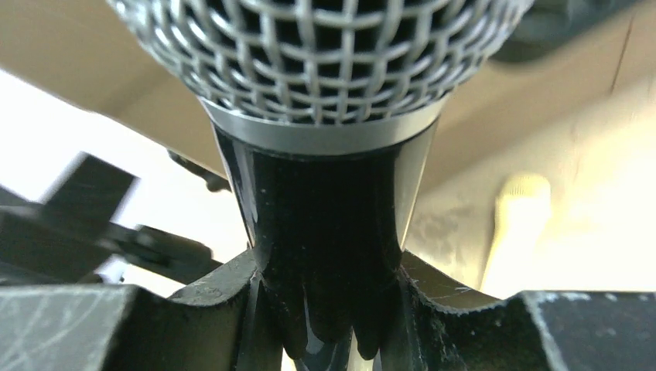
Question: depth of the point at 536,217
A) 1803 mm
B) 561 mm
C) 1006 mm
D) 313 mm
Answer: D) 313 mm

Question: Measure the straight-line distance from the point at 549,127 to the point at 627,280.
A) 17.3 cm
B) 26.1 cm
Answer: A) 17.3 cm

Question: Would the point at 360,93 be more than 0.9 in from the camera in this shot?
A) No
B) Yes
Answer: B) Yes

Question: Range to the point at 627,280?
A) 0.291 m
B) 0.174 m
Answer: A) 0.291 m

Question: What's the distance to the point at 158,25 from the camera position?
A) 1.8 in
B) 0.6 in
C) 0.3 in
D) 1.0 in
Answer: A) 1.8 in

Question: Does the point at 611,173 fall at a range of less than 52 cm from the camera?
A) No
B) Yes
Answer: B) Yes

